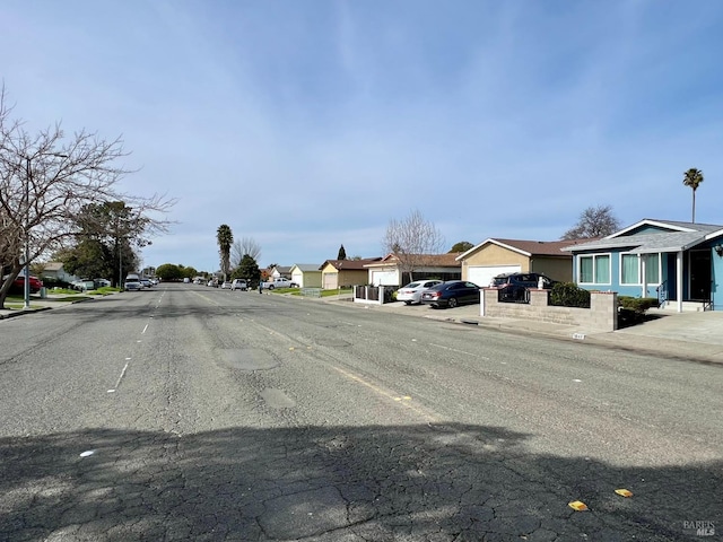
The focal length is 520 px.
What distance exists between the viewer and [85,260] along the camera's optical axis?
76.7 m

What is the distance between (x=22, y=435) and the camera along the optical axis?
17.7ft

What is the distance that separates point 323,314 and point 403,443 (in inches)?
735

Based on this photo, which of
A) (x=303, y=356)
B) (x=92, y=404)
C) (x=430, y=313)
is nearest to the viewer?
(x=92, y=404)

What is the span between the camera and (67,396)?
7.05 metres

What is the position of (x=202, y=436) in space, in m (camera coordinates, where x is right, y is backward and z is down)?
(-1.64, -5.33, 1.71)

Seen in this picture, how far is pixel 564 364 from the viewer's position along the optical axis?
1027 centimetres

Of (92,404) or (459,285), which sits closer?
(92,404)

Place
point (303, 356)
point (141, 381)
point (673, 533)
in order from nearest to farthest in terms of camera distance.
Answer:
point (673, 533) → point (141, 381) → point (303, 356)

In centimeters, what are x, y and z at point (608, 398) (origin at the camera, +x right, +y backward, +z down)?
(344, -721, 177)

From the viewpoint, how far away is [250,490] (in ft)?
13.1

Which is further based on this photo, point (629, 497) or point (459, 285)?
point (459, 285)

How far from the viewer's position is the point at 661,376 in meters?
9.13

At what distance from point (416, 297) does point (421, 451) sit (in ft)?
86.4

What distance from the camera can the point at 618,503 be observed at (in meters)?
3.79

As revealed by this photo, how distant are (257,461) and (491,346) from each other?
941cm

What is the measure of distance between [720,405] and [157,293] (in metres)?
57.9

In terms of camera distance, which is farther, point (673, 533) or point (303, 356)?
point (303, 356)

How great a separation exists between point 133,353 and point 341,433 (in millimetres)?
7254

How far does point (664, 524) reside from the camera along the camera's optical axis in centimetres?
348

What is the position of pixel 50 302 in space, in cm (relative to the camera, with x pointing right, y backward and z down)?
(-2143, -3556, 214)

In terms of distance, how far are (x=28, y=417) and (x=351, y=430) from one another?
12.6 ft

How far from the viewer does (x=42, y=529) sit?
3381mm
